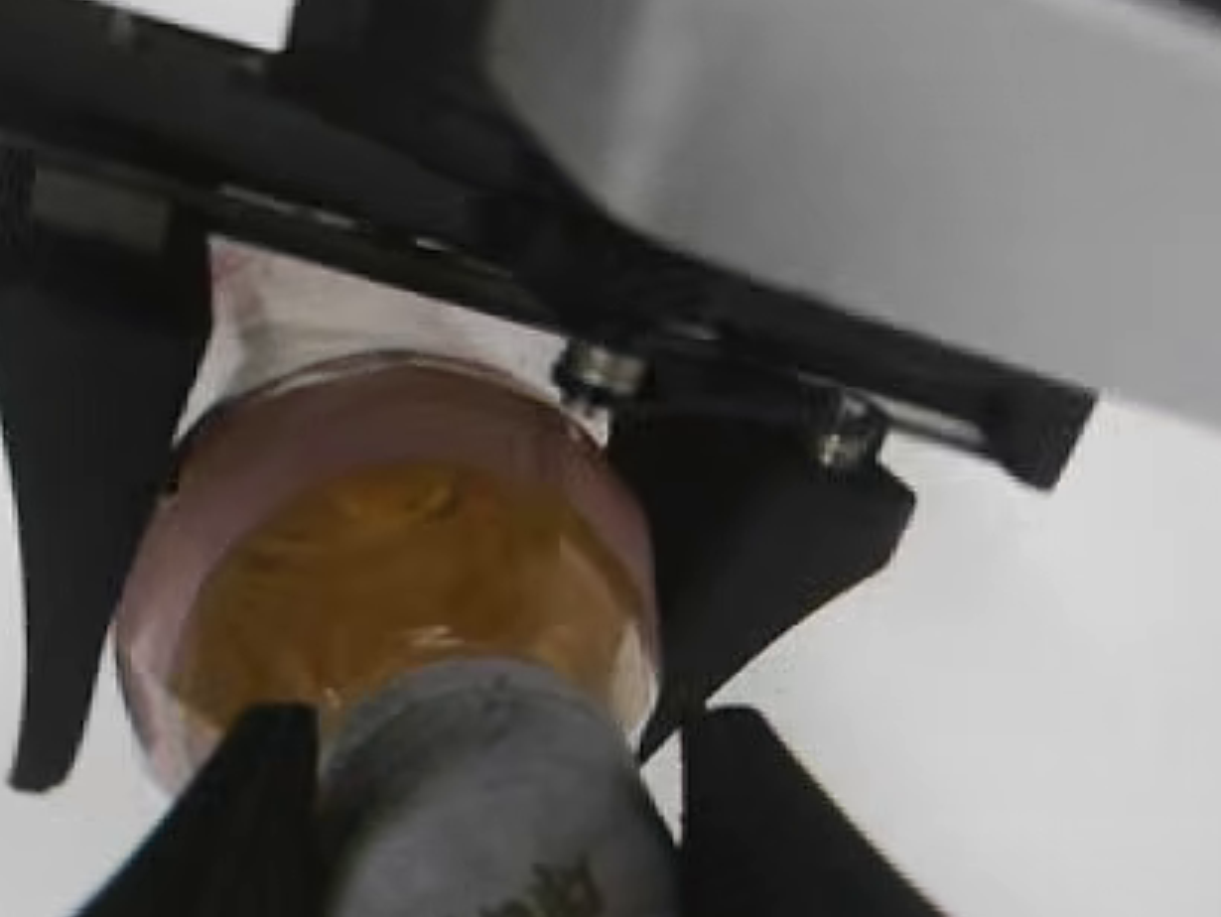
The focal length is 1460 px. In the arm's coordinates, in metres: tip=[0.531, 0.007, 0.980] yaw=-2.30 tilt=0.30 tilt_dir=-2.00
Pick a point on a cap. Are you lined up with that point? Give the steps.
Cap: at (498, 879)
Spot straight below the gripper: (505, 829)
Error right in the picture: about -0.005 m
Error up in the picture: about 0.004 m
Picture right, in the arm's axes = (cos(yaw), sin(yaw)) = (cos(-2.30), sin(-2.30)) = (-0.666, -0.746)
Picture up, in the arm's axes = (-sin(yaw), cos(yaw)) = (0.746, -0.666)
Move = error right * picture right + error up * picture up = -0.005 * (-0.666, -0.746) + 0.004 * (0.746, -0.666) = (0.006, 0.001) m
Goal = tip + move = (0.531, 0.007) + (0.006, 0.001) = (0.537, 0.008) m
Distance to move = sqrt(0.006^2 + 0.001^2) = 0.006 m
Lined up (within 0.02 m)? 0.006 < 0.02, so yes
